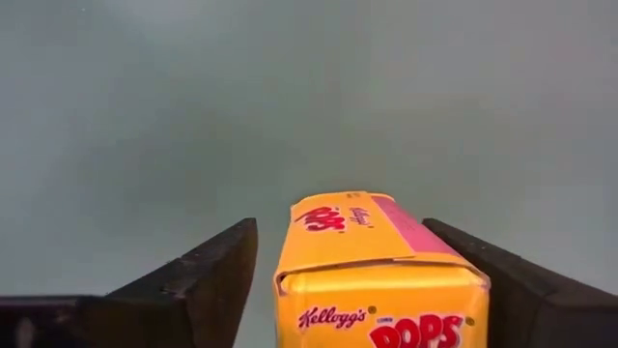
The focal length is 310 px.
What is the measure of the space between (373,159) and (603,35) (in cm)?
9.8

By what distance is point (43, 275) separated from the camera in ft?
0.47

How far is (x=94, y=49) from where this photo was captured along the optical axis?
0.13 metres

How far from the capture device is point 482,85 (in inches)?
4.83

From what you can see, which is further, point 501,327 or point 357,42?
point 357,42

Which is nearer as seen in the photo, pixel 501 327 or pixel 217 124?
pixel 501 327

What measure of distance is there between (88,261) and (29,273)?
0.03 meters

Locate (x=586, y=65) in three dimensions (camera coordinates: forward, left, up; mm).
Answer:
(120, -106, 43)

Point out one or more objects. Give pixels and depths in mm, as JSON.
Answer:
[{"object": "yellow cereal box", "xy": [376, 275], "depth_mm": 63}]

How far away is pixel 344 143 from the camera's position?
129mm

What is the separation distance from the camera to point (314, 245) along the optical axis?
7.7cm

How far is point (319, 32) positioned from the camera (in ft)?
0.40

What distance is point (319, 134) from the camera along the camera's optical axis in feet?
0.42

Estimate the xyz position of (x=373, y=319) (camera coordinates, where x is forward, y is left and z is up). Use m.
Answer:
(0.061, -0.012, -0.028)

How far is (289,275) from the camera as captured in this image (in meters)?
0.07
